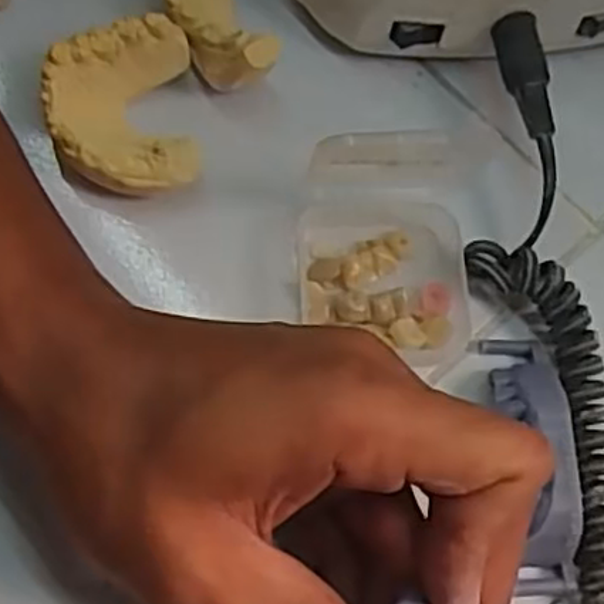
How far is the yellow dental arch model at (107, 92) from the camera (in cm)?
31.5
